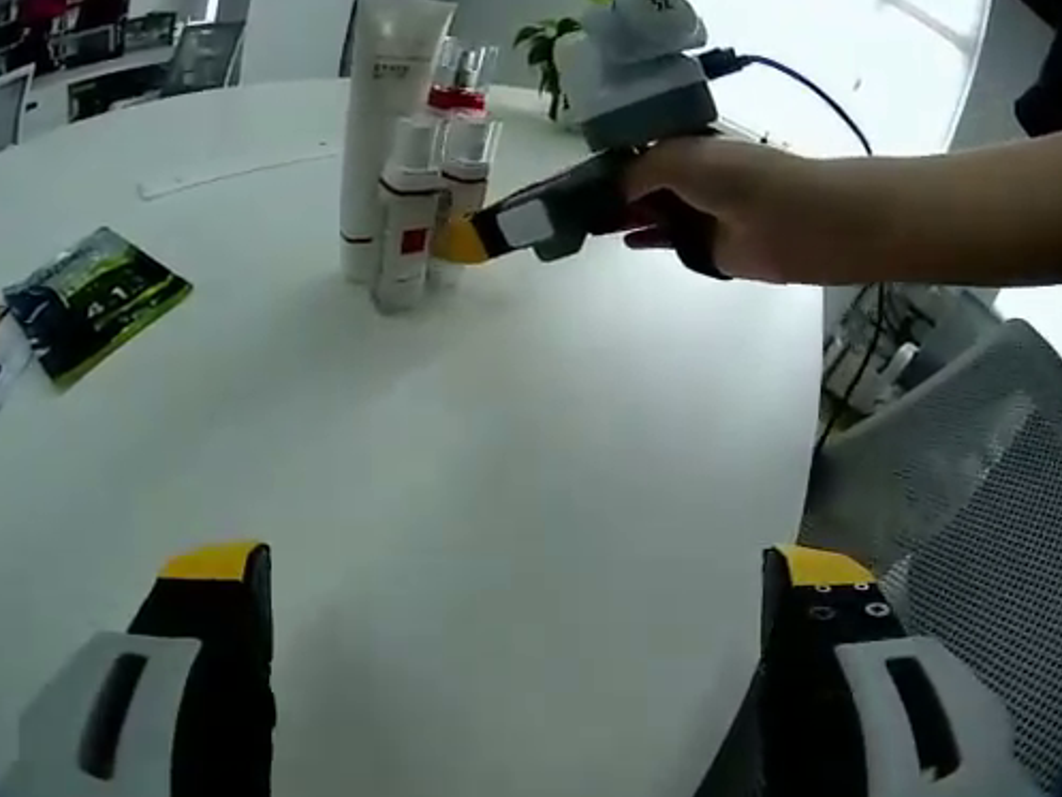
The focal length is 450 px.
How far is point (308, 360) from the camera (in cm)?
22.4
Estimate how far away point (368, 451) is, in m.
0.192
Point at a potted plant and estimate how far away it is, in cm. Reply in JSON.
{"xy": [541, 35], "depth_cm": 83.8}
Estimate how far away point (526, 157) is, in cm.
63.4
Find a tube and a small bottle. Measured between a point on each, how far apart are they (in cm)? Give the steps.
Tube: pixel (398, 28), depth ≈ 19.2 cm
Small bottle: pixel (413, 184), depth ≈ 22.2 cm
Difference across the image ≈ 8.7 cm
Depth difference = 22.2 − 19.2 = 3.0 cm
Distance = √(difference across the image² + depth difference²) = √(8.7² + 3.0²) = 9.2 cm
